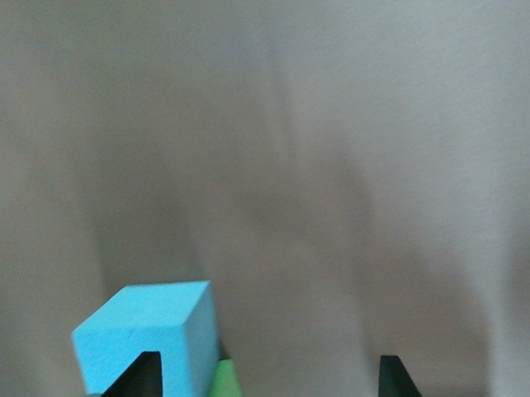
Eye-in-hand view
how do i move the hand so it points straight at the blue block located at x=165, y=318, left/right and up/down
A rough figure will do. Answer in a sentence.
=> The planar move that aligns the end effector with the blue block is 6 cm left and 1 cm up.
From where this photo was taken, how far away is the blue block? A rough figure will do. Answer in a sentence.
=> The photo places the blue block at a depth of 20 cm.
